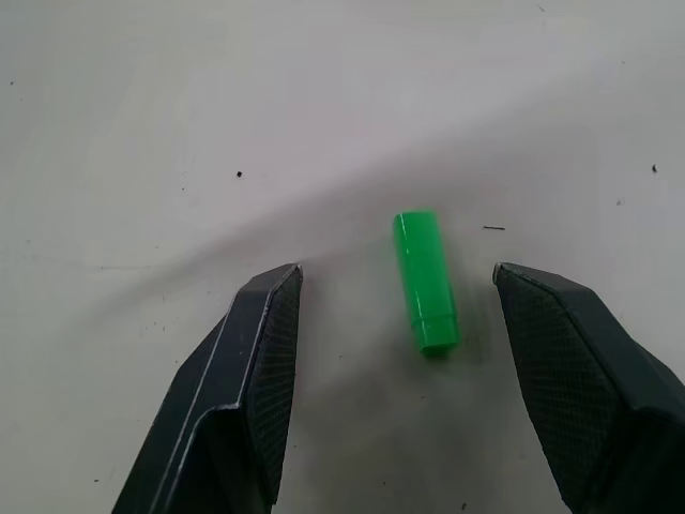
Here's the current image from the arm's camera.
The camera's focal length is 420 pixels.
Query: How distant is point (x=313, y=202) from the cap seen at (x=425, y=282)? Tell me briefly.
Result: approx 1.5 inches
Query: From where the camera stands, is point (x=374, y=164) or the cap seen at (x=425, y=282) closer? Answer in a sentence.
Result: The cap seen at (x=425, y=282) is closer to the camera.
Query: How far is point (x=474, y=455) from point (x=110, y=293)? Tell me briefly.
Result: About 3.8 inches.
